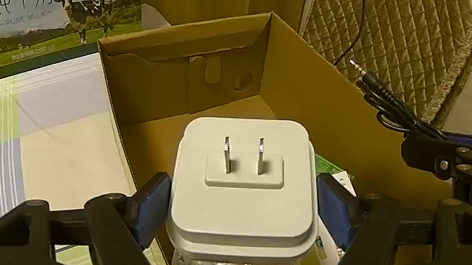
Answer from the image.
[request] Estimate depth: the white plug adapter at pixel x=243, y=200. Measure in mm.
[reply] 129mm from the camera.
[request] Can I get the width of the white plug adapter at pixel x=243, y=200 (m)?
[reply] Around 0.055m, I'd say.
